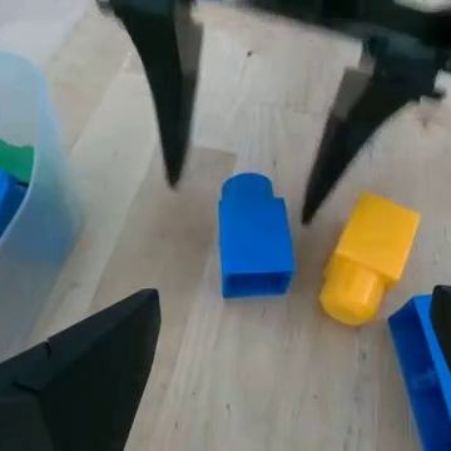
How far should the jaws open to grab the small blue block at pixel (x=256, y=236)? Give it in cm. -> I'd say 3.3cm.
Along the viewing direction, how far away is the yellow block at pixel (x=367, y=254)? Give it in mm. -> It's 188mm away.
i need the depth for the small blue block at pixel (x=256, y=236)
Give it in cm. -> It's about 18.9cm away.
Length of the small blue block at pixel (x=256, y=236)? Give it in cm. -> I'd put the small blue block at pixel (x=256, y=236) at 6.2cm.
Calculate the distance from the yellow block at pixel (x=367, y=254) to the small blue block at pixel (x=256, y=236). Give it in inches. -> roughly 2.1in
